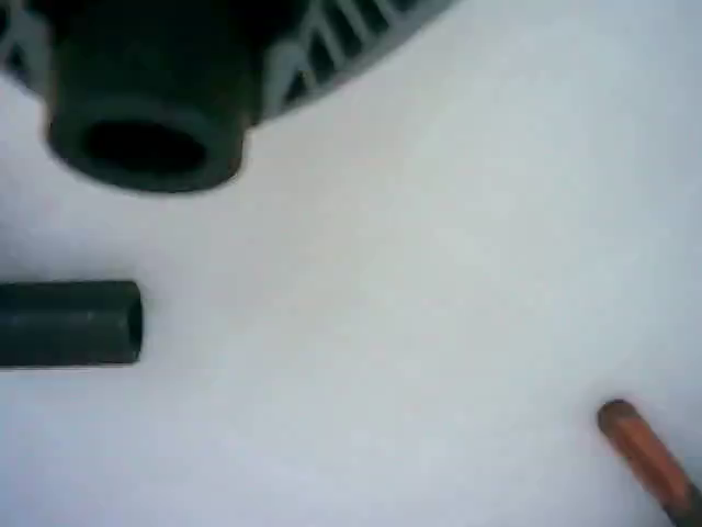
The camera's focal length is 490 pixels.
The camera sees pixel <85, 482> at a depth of 19.0 centimetres.
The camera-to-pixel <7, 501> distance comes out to 18.4 centimetres.
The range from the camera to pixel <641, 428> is 19.2 centimetres.
